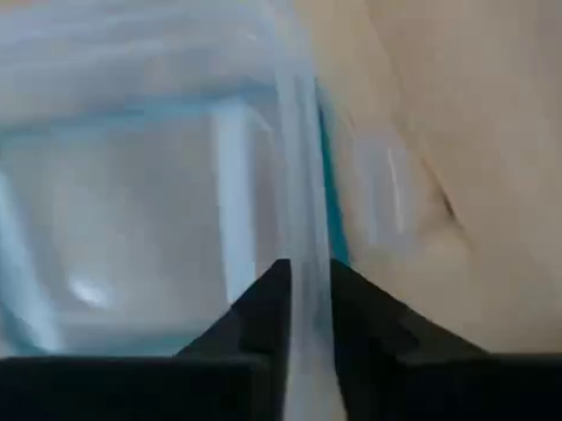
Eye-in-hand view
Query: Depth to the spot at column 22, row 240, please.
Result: It's about 0.184 meters away.
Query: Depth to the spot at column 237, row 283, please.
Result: It's about 0.177 meters away.
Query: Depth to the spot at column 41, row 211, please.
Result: It's about 0.182 meters away.
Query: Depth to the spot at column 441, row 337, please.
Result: It's about 0.063 meters away.
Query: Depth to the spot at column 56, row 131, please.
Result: It's about 0.178 meters away.
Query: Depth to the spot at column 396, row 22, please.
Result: It's about 0.160 meters away.
